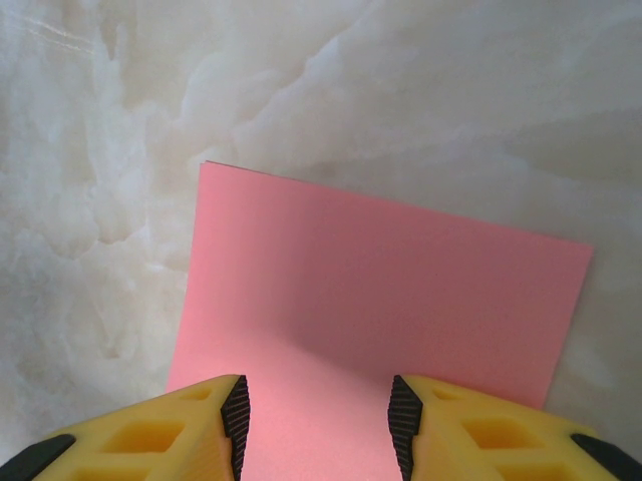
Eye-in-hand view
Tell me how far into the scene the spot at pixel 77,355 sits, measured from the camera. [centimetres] 16.2
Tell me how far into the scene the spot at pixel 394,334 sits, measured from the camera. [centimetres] 9.1
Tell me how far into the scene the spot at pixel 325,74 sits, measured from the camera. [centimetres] 9.3
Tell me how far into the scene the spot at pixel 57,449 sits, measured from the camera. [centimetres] 6.1
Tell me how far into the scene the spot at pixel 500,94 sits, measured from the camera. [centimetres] 7.5
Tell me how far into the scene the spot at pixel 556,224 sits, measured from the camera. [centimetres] 7.3
